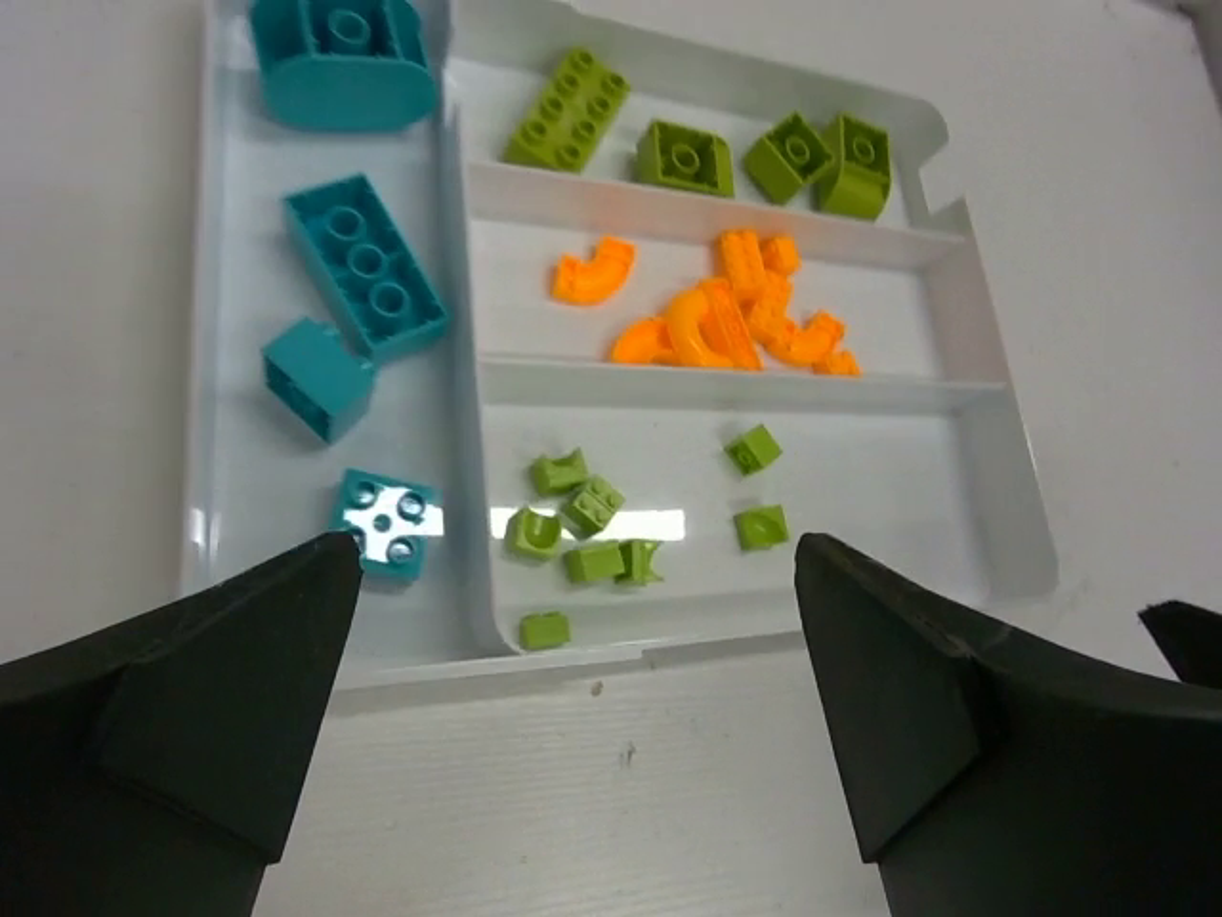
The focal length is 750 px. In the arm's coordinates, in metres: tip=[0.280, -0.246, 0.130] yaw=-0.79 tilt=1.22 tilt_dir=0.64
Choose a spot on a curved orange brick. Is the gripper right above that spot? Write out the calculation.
Curved orange brick: at (684, 314)
Spot straight below the gripper: (486, 610)
Gap right in the image ~ 0.081 m
Gap up in the image ~ 0.129 m
Image right, in the arm's axes = (cos(yaw), sin(yaw)) = (cos(-0.79), sin(-0.79)) = (0.704, -0.710)
Image up, in the arm's axes = (-sin(yaw), cos(yaw)) = (0.710, 0.704)
Move = gap right * image right + gap up * image up = 0.081 * (0.704, -0.710) + 0.129 * (0.710, 0.704) = (0.149, 0.033) m
Target = tip + move = (0.280, -0.246) + (0.149, 0.033) = (0.429, -0.213) m
Distance to move = sqrt(0.149**2 + 0.033**2) = 0.153 m
Lined up (within 0.02 m)? 0.153 >= 0.02, so no
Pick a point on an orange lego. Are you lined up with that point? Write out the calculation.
Orange lego: at (583, 281)
Spot straight below the gripper: (486, 610)
Gap right in the image ~ 0.038 m
Gap up in the image ~ 0.137 m
Image right, in the arm's axes = (cos(yaw), sin(yaw)) = (cos(-0.79), sin(-0.79)) = (0.704, -0.710)
Image up, in the arm's axes = (-sin(yaw), cos(yaw)) = (0.710, 0.704)
Move = gap right * image right + gap up * image up = 0.038 * (0.704, -0.710) + 0.137 * (0.710, 0.704) = (0.124, 0.069) m
Target = tip + move = (0.280, -0.246) + (0.124, 0.069) = (0.404, -0.177) m
Distance to move = sqrt(0.124**2 + 0.069**2) = 0.142 m
Lined up (within 0.02 m)? 0.142 >= 0.02, so no
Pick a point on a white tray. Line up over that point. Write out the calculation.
White tray: at (905, 459)
Spot straight below the gripper: (486, 610)
Gap right in the image ~ 0.209 m
Gap up in the image ~ 0.084 m
Image right, in the arm's axes = (cos(yaw), sin(yaw)) = (cos(-0.79), sin(-0.79)) = (0.704, -0.710)
Image up, in the arm's axes = (-sin(yaw), cos(yaw)) = (0.710, 0.704)
Move = gap right * image right + gap up * image up = 0.209 * (0.704, -0.710) + 0.084 * (0.710, 0.704) = (0.207, -0.089) m
Target = tip + move = (0.280, -0.246) + (0.207, -0.089) = (0.487, -0.335) m
Distance to move = sqrt(0.207**2 + (-0.089)**2) = 0.225 m
Lined up already (within 0.02 m)? 0.225 >= 0.02, so no
